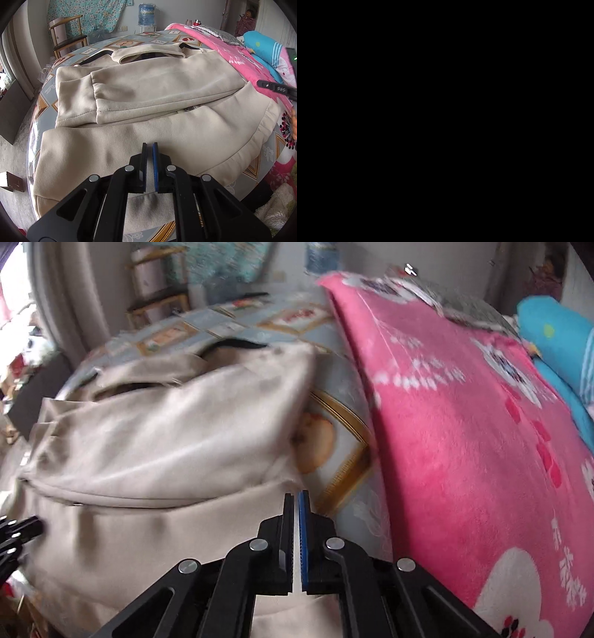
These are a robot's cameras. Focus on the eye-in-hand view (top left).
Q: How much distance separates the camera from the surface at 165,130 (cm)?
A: 14.0 cm
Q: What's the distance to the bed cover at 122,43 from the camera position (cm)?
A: 39.2 cm
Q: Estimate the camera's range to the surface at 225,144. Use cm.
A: 13.1 cm
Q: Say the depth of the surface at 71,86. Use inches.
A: 6.6 in
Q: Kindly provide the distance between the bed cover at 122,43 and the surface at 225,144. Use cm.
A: 48.8 cm
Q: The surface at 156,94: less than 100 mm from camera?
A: no
